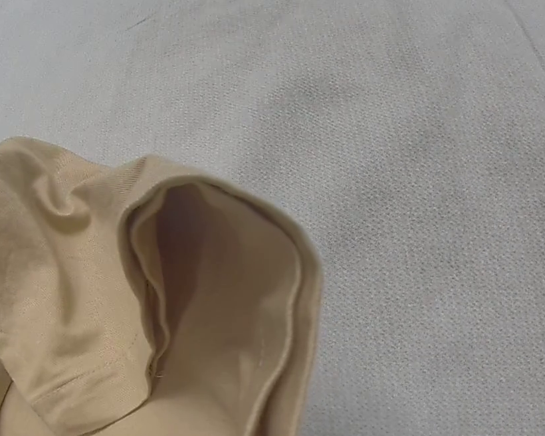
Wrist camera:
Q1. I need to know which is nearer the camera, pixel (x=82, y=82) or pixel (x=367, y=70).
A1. pixel (x=367, y=70)

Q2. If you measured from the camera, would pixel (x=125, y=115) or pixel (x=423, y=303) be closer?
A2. pixel (x=423, y=303)

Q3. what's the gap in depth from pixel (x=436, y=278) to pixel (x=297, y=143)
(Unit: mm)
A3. 40 mm

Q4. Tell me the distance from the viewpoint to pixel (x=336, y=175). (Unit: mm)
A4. 151 mm

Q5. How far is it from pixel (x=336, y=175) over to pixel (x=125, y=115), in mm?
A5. 141 mm

